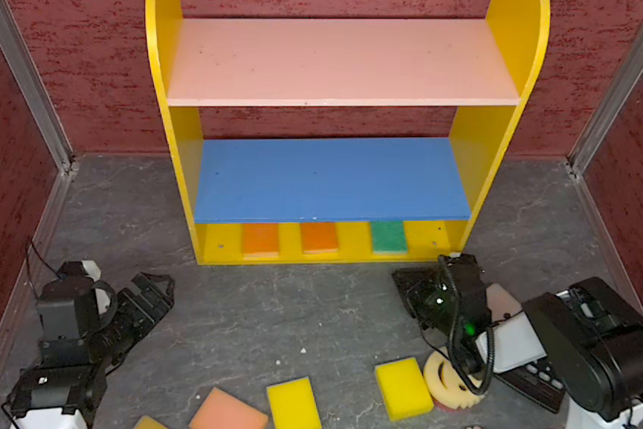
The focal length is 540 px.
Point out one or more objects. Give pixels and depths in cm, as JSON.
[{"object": "green scrub sponge", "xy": [388, 237], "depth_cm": 107.6}, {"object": "salmon orange sponge", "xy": [225, 421], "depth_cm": 84.2}, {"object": "yellow shelf unit pink blue", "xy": [253, 202], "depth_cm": 93.6}]
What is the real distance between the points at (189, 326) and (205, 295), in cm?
7.2
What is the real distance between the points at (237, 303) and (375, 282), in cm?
26.7
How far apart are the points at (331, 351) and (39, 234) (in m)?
0.676
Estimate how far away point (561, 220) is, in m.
1.142
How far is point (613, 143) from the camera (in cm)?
116.5
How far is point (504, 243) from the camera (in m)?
1.098
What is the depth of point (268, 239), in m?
1.074
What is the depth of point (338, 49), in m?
0.817
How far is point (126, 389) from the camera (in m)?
0.895
